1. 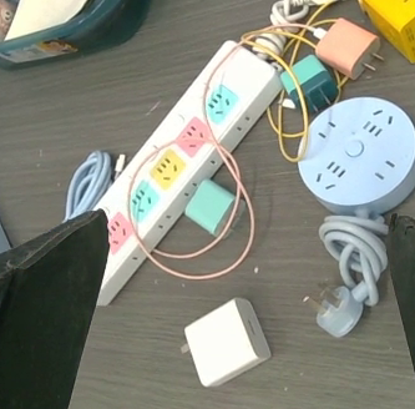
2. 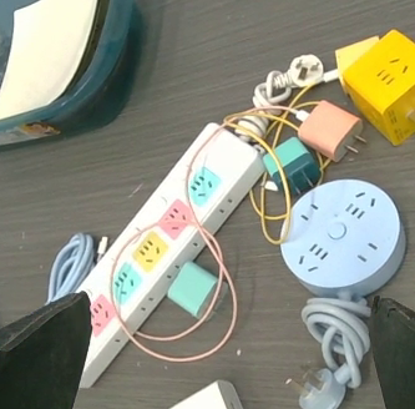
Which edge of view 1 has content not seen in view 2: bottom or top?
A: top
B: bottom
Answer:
B
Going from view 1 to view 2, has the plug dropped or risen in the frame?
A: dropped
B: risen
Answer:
A
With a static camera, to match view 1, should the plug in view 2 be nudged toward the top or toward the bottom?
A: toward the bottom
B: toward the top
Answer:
B
